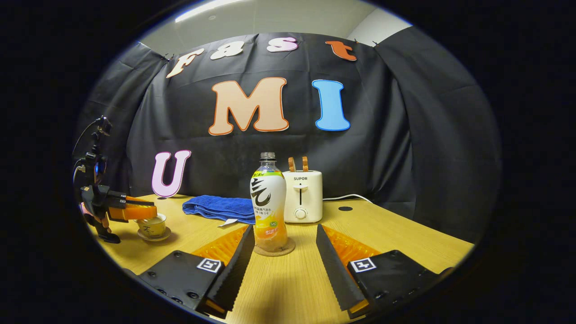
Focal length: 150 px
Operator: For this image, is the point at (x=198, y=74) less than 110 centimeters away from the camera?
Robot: Yes
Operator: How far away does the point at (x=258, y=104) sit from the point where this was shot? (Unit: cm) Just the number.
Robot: 62.2
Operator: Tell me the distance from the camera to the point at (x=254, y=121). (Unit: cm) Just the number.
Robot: 62.9
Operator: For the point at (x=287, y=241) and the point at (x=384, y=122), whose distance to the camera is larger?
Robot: point at (x=384, y=122)
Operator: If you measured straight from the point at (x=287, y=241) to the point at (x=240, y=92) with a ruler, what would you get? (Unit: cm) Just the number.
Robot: 73.1
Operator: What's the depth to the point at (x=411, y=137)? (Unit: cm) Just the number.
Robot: 51.8
